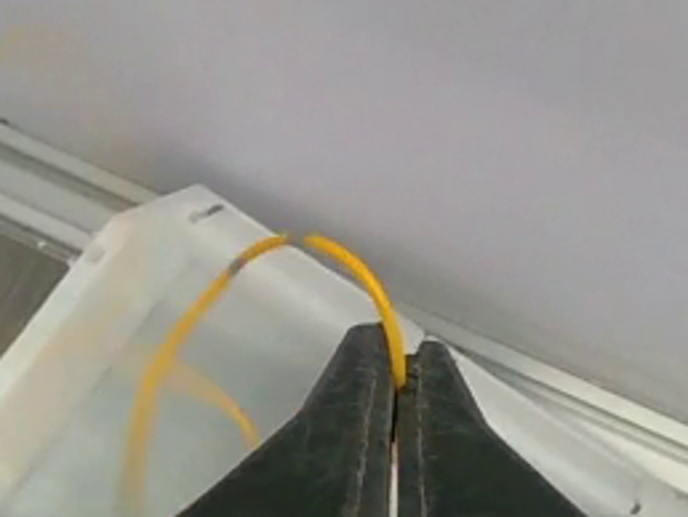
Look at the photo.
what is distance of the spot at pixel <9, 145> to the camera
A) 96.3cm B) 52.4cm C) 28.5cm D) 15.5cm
B

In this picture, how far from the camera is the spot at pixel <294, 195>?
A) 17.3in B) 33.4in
A

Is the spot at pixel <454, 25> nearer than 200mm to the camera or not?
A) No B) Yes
A

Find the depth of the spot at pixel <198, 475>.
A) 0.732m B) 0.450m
B

